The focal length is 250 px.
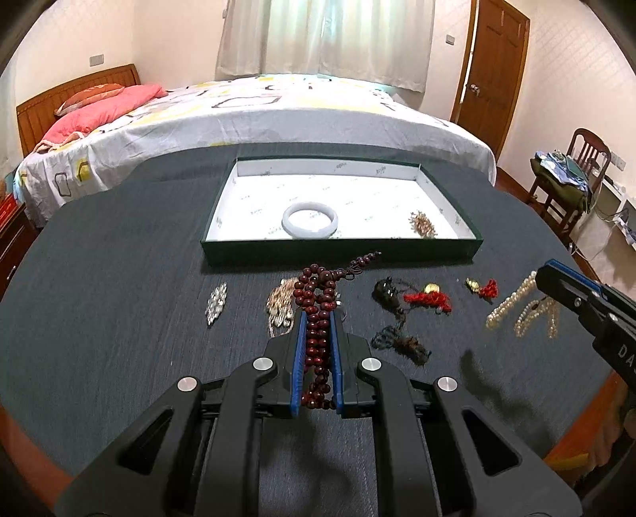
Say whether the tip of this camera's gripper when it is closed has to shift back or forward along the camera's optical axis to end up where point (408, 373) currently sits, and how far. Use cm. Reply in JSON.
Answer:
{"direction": "forward", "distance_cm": 4.5}

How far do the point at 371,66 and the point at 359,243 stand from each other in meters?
1.884

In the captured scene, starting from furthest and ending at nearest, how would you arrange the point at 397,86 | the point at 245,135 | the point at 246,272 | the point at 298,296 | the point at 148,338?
the point at 397,86 > the point at 245,135 > the point at 246,272 > the point at 148,338 > the point at 298,296

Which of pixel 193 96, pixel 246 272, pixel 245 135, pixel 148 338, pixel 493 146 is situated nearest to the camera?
pixel 148 338

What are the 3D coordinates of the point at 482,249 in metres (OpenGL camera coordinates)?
(0.239, 0.011, -0.300)

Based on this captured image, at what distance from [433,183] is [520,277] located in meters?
0.207

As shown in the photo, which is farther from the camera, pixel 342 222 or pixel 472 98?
pixel 472 98

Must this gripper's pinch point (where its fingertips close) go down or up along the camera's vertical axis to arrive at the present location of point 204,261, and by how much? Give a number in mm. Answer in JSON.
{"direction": "up", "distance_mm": 30}

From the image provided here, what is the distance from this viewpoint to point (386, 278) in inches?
9.79

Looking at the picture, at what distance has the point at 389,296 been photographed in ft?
0.718

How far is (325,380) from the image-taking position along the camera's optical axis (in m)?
0.105

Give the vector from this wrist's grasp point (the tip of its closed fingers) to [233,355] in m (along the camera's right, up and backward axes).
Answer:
(-0.068, -0.044, -0.047)

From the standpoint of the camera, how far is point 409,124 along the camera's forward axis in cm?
55.5

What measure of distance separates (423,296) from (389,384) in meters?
0.178

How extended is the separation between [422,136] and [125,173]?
34.39 inches

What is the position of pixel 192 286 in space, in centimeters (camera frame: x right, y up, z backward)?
(-12.5, -3.0, -22.1)

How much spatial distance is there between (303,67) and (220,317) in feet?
6.268

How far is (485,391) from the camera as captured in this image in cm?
15.8

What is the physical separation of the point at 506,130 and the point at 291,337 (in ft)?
9.763

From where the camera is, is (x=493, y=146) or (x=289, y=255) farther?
(x=493, y=146)

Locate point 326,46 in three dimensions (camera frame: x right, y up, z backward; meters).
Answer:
(0.063, 1.550, -1.310)

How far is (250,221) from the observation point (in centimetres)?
29.7

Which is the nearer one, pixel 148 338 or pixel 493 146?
pixel 148 338

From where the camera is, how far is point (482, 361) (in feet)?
0.590

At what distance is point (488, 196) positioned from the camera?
0.445 m

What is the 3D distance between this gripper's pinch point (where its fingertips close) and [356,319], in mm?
91

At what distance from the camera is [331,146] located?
0.543 metres
